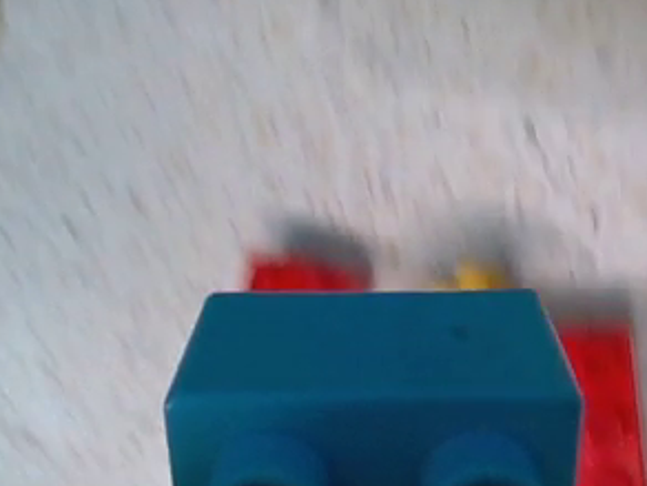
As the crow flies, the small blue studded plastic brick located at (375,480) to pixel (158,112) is 226 mm.
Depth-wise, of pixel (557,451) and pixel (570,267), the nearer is pixel (557,451).
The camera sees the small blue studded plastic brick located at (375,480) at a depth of 69 mm.
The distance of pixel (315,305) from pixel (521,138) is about 163 mm.
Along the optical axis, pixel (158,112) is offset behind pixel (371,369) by 209 mm.
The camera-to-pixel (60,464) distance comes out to 299 mm.
